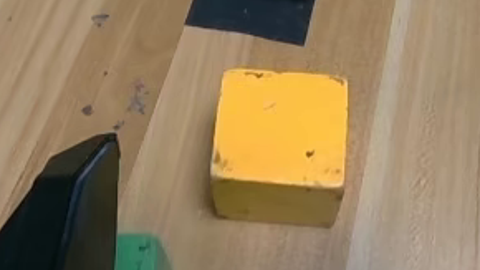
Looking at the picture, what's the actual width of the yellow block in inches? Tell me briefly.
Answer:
1.6in or so.
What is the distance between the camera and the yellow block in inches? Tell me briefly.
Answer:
Close to 8.0in.
